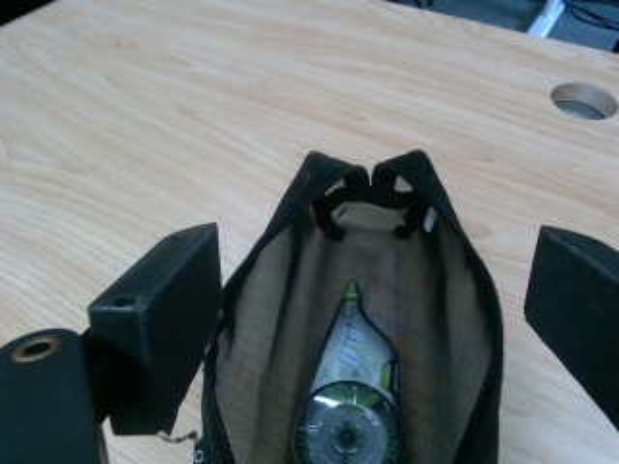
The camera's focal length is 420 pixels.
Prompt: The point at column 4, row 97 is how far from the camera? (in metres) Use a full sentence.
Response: The depth of the point at column 4, row 97 is 0.378 m.

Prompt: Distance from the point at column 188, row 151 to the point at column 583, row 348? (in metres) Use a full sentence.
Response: The distance from the point at column 583, row 348 to the point at column 188, row 151 is 0.288 m.

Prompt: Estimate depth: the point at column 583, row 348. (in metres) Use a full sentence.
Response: The camera sees the point at column 583, row 348 at a depth of 0.079 m.

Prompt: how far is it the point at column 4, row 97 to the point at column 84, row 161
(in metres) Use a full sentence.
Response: The point at column 4, row 97 and the point at column 84, row 161 sit about 0.134 m from each other.

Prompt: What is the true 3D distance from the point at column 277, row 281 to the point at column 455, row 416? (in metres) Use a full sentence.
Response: The actual distance between the point at column 277, row 281 and the point at column 455, row 416 is close to 0.111 m.

